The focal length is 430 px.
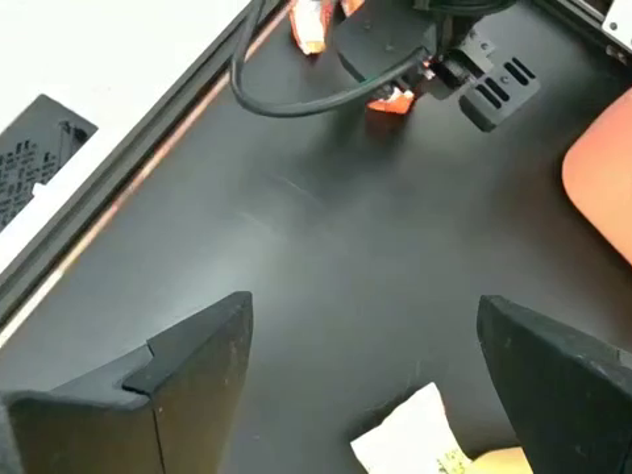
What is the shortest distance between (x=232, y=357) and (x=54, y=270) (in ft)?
0.90

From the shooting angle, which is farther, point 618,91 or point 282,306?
point 618,91

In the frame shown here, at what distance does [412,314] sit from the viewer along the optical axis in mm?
351

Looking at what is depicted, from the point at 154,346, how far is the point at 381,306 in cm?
28.8

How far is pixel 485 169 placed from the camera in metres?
0.40

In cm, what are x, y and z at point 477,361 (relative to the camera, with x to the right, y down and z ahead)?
(13.5, 10.4, 35.0)

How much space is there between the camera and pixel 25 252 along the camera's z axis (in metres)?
0.29

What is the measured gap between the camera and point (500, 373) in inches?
3.66

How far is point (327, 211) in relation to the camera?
1.181 ft

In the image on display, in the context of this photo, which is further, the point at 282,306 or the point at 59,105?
the point at 59,105

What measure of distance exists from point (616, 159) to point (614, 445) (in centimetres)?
35.3

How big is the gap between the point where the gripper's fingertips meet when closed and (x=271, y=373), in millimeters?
229

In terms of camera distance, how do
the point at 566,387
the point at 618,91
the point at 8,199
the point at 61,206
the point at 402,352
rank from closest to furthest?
the point at 566,387, the point at 61,206, the point at 402,352, the point at 618,91, the point at 8,199

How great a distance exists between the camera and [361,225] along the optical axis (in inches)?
14.26

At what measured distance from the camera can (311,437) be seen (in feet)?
1.02

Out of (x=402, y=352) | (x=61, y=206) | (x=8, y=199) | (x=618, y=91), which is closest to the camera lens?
(x=61, y=206)

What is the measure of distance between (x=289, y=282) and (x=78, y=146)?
16.88 inches

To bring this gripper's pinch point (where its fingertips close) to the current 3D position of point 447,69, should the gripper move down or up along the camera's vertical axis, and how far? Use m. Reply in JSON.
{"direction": "up", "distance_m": 0.141}

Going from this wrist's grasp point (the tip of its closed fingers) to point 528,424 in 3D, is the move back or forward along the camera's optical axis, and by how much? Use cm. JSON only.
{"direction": "back", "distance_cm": 2.6}

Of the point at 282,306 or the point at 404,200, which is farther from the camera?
the point at 404,200

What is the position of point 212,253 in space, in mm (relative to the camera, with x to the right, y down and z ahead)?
(-80, 13, 333)

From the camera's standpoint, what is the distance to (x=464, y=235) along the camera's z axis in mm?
378

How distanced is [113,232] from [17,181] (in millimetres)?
354

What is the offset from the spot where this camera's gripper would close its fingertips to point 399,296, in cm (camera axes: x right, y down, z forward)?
(5.7, 3.0, 24.3)

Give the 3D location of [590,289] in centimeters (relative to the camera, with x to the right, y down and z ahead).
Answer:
(25.7, 4.9, 38.9)

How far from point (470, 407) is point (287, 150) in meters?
0.26

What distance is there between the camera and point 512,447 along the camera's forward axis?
33.7cm
